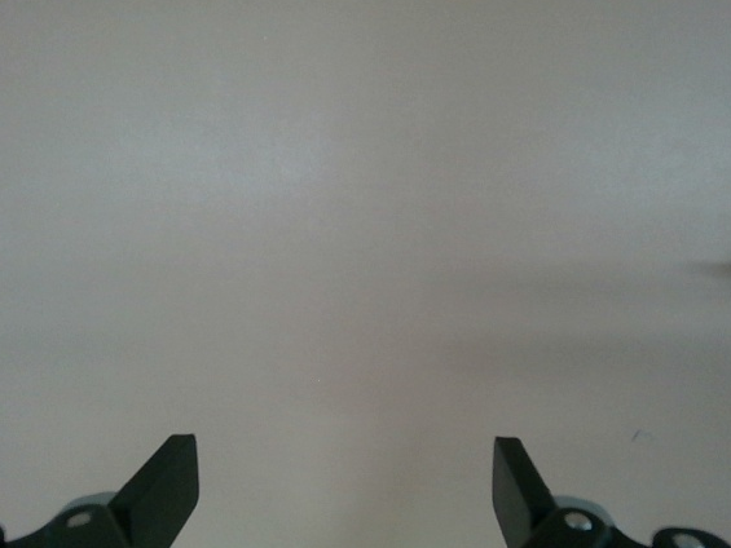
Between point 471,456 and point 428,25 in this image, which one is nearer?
point 428,25

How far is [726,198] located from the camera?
23.06 inches

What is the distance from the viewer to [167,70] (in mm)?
603

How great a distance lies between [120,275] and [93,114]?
20.0cm

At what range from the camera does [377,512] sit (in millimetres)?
665

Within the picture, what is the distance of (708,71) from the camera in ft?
1.865

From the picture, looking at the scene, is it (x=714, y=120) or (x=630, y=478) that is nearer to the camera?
(x=714, y=120)

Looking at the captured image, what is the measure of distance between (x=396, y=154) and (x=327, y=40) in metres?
0.154

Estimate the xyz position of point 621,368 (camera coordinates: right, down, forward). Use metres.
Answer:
(0.323, 0.120, 0.621)

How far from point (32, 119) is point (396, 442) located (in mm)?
609

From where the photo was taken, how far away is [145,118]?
0.613 m

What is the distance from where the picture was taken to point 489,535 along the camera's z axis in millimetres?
660

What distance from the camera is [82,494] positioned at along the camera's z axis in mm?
686

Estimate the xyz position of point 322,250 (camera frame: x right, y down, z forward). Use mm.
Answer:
(-52, -30, 622)

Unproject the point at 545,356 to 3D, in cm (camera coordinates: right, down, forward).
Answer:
(22.7, 10.3, 62.4)

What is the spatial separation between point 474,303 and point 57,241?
1.743 feet

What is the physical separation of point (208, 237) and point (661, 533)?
59.5 cm

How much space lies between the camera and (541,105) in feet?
1.917

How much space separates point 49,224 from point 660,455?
0.834 metres

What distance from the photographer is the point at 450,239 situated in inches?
24.08
